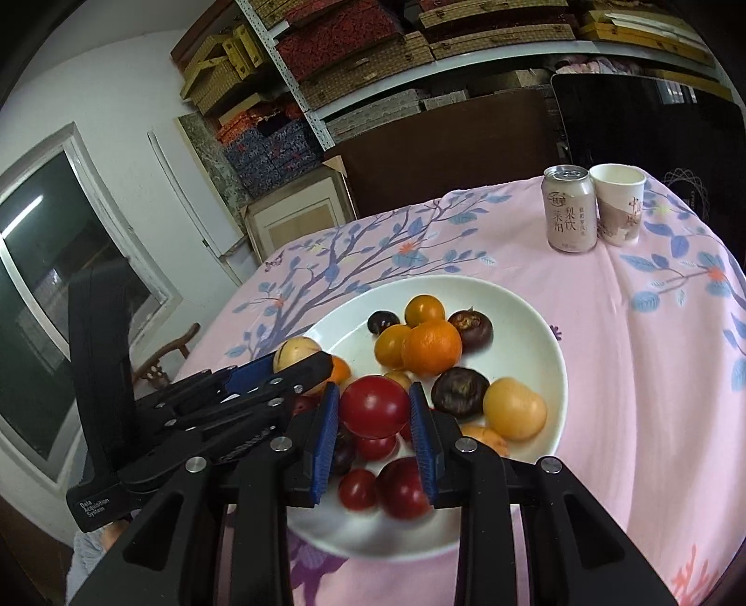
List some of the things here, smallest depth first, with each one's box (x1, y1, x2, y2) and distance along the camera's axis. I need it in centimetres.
yellow fruit: [483, 377, 547, 441], 14.8 cm
yellow fruit: [461, 424, 510, 457], 15.0 cm
dark brown water chestnut: [431, 367, 490, 420], 18.9 cm
white plate: [288, 275, 567, 561], 20.2 cm
beverage can: [541, 165, 597, 254], 22.4 cm
dark brown water chestnut: [449, 308, 493, 353], 22.6 cm
patterned storage box: [327, 89, 427, 143], 86.4 cm
patterned storage box: [225, 119, 323, 198], 125.4 cm

